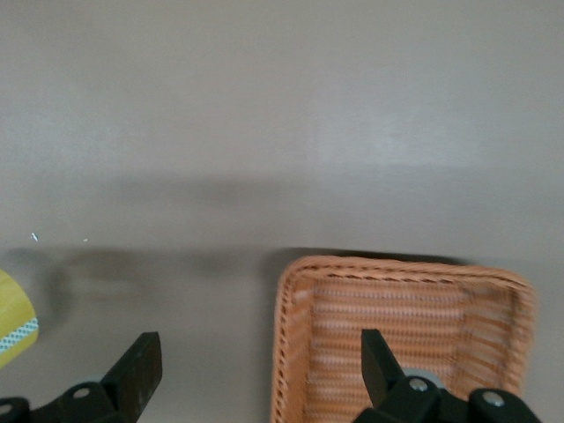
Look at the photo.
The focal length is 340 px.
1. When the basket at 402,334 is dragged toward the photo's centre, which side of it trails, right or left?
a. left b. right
b.
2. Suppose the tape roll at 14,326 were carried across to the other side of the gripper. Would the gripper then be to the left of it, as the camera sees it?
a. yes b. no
a.
